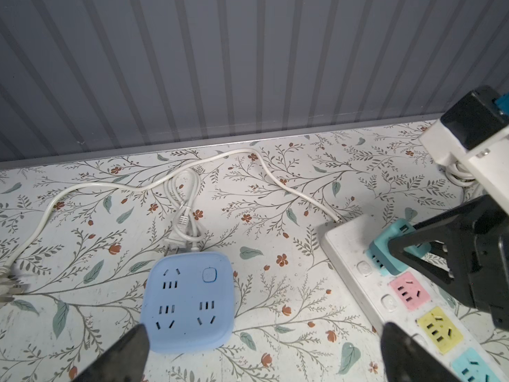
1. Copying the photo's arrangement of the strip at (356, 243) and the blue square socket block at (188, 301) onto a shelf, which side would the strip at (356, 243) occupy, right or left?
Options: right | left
right
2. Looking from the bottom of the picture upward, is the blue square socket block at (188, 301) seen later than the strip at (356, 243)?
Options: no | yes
no
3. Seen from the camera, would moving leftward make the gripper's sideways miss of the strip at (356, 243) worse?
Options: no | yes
yes
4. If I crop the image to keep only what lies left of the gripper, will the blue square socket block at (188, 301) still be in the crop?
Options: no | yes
yes
